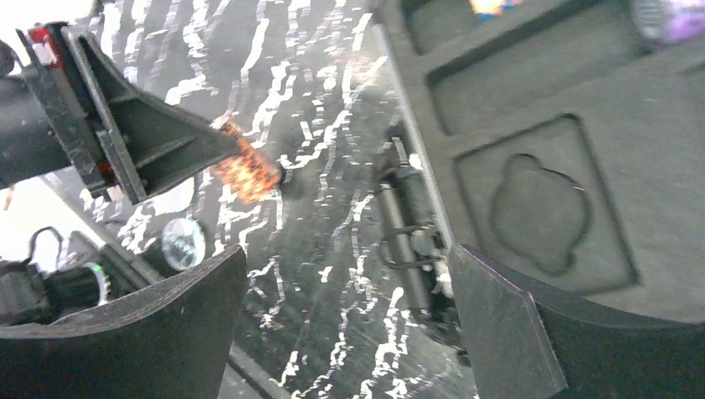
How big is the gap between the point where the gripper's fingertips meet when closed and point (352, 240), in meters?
0.156

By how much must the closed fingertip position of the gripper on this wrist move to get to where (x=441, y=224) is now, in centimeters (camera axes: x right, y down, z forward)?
(5.4, -0.7, 6.3)

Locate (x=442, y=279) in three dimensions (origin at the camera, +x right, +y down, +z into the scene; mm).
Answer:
(64, 54, 256)

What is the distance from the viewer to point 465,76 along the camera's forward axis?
0.222m

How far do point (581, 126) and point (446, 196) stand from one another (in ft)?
0.251

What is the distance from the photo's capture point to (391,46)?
0.223m

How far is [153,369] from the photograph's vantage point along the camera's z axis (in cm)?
7.8

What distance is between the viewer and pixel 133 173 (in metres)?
0.215

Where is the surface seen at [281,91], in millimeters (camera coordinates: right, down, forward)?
(-66, -103, 330)

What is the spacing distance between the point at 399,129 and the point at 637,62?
12.1cm

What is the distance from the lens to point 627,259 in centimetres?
17.9

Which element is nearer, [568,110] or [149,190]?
[568,110]

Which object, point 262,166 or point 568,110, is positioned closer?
point 568,110

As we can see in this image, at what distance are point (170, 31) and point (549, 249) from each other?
0.431 m

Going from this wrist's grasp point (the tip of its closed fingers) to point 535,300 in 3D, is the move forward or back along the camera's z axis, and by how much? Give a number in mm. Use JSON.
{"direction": "back", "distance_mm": 66}

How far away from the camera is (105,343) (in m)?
0.063

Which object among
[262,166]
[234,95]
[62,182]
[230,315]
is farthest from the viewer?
[62,182]

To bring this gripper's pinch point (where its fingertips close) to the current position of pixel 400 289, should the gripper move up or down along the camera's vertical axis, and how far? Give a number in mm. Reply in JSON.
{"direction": "down", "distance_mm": 50}

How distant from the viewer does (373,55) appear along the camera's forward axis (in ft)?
0.934

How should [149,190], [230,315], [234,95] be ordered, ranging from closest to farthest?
[230,315]
[149,190]
[234,95]

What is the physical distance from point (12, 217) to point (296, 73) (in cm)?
63.5

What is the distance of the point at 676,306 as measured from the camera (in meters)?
0.164

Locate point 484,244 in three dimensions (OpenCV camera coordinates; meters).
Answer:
(0.077, 0.024, 0.211)

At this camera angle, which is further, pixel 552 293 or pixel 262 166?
pixel 262 166

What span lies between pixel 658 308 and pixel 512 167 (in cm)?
9.6

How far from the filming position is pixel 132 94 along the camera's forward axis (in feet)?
0.679

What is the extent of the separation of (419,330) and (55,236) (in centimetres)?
57.9
